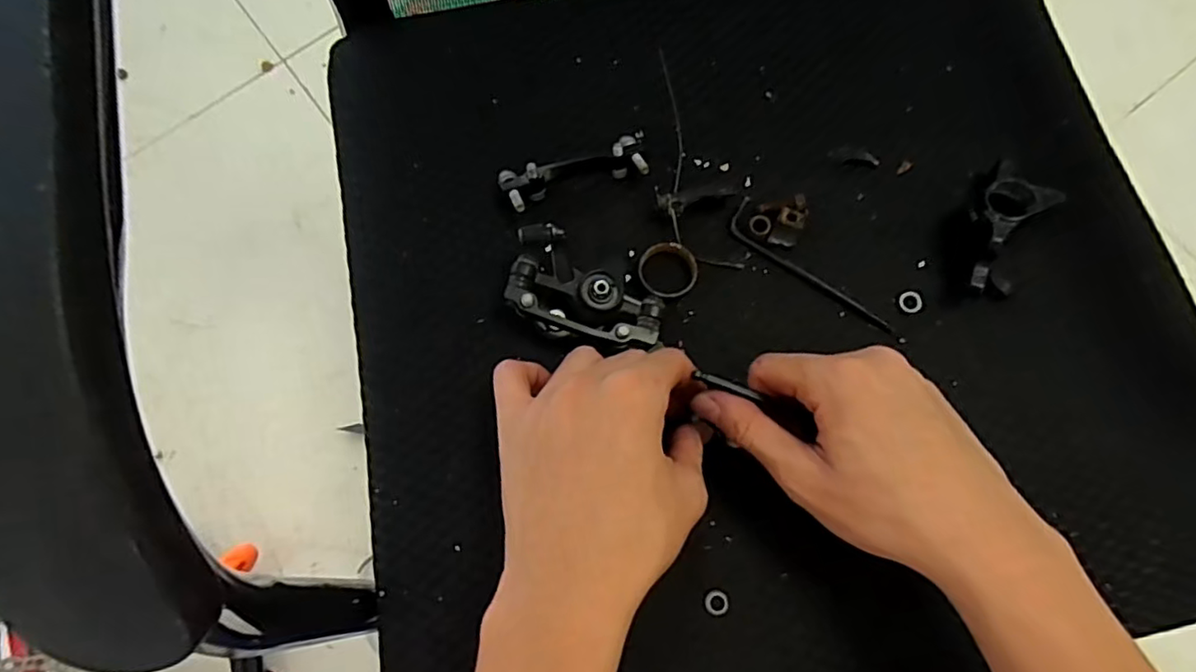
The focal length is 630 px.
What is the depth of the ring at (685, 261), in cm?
35.6
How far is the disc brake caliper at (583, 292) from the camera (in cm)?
33.4
